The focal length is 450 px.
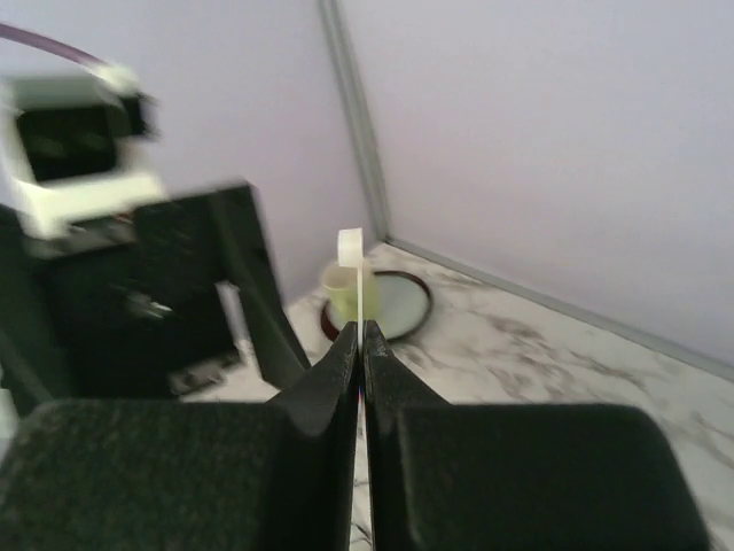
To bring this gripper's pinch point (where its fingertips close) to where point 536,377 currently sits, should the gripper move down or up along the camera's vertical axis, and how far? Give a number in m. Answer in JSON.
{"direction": "down", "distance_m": 0.121}

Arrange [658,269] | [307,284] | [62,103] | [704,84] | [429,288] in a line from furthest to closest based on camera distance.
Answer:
[307,284], [429,288], [658,269], [704,84], [62,103]

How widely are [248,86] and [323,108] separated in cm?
15.7

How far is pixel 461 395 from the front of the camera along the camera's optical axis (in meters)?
0.634

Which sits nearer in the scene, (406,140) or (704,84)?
(704,84)

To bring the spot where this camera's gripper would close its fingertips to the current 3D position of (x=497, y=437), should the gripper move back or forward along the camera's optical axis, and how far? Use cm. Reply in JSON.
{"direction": "back", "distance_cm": 11.7}

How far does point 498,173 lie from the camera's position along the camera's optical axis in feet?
2.412

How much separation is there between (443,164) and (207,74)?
1.381ft

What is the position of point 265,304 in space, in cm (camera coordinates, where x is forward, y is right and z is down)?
(19.5, -4.5, 1.2)

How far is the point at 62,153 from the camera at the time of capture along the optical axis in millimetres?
197

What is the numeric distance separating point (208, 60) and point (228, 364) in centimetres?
62.0

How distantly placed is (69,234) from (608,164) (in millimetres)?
607

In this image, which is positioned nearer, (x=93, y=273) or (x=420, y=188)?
(x=93, y=273)

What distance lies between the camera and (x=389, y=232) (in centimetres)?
104.4

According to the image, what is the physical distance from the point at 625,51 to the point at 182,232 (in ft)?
1.731

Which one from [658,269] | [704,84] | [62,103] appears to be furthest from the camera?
[658,269]

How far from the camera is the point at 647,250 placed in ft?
1.995

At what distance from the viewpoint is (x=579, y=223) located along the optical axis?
26.19 inches

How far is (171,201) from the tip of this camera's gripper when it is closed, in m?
0.126

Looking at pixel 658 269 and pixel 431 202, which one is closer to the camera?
pixel 658 269

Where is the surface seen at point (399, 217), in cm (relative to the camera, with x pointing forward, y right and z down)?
(100.0, 6.7, -13.4)

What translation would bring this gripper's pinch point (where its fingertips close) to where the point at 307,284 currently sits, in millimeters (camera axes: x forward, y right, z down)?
(808, -124, -5)

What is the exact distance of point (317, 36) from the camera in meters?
0.798

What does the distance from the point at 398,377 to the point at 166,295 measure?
161mm

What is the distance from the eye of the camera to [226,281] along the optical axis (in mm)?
233

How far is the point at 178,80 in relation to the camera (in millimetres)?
674

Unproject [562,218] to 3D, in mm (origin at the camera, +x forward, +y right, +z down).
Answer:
(684, 295, -90)
